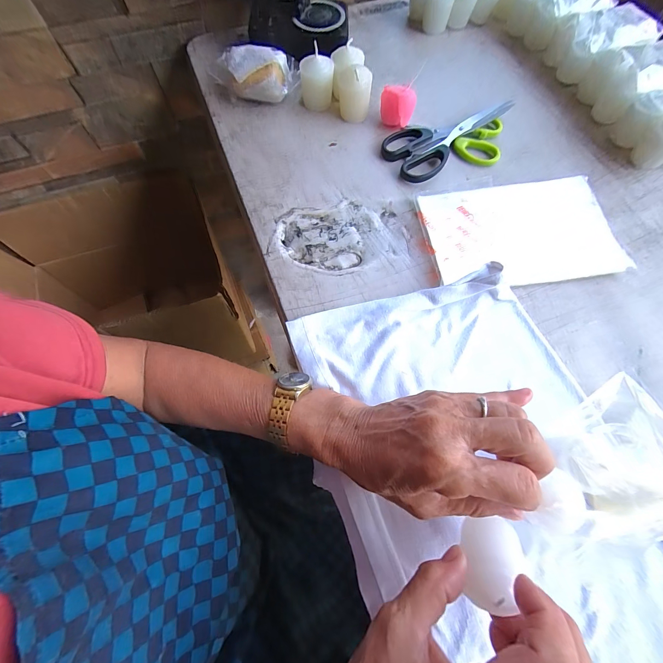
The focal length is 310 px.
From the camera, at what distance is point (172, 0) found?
41.8 cm

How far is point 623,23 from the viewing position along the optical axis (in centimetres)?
38.1

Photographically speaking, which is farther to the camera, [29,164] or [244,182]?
[29,164]

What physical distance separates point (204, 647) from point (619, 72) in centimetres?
66.5

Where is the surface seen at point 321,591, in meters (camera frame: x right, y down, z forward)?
(-0.013, 0.341, 0.405)

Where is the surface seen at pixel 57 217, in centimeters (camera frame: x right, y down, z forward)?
(-53.7, -22.3, 60.6)

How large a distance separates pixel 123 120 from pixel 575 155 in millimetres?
672

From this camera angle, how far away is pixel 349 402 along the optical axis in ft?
0.76

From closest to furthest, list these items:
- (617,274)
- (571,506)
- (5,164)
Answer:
(571,506) < (617,274) < (5,164)

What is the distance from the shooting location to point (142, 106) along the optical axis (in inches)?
20.24

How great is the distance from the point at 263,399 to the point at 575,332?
282 mm

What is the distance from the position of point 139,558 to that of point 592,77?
0.65 meters

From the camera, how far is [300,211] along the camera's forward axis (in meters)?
0.33

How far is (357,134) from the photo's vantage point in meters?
0.37

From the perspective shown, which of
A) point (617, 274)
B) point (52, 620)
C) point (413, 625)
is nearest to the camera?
point (52, 620)

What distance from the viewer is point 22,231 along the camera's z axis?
0.60m

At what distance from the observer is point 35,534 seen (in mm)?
147

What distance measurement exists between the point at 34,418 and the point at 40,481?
33 millimetres

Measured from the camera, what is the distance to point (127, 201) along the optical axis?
61.9 centimetres

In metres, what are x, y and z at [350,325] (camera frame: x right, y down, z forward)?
(0.018, -0.006, 0.279)

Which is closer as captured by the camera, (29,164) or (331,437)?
(331,437)

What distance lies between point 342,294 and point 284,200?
12.8 cm

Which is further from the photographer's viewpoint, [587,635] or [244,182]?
[244,182]
